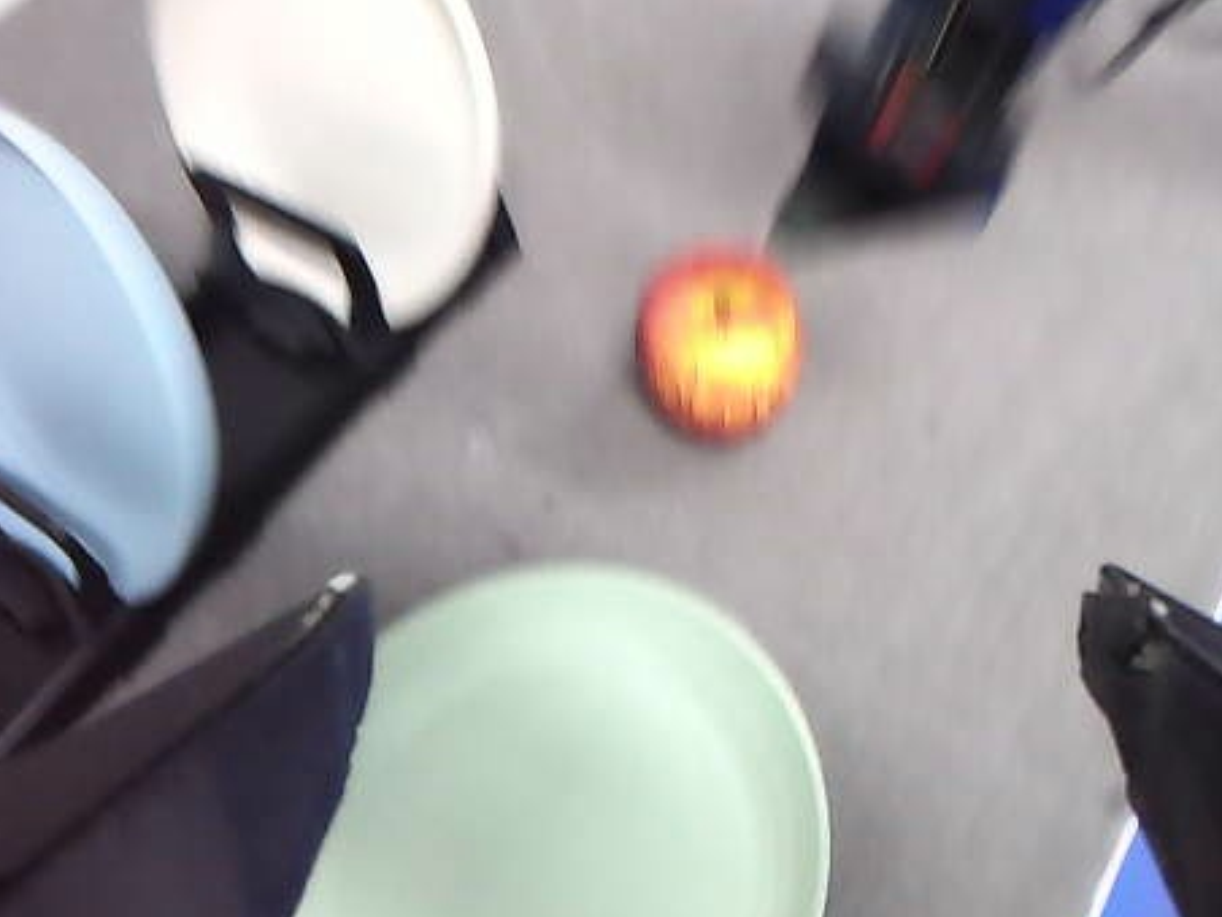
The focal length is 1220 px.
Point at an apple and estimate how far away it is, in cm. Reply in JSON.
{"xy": [715, 344], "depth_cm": 48.8}
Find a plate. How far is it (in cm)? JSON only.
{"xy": [558, 799], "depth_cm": 44.6}
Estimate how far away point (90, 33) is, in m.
0.743
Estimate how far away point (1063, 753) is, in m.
0.442
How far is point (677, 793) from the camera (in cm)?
44.1
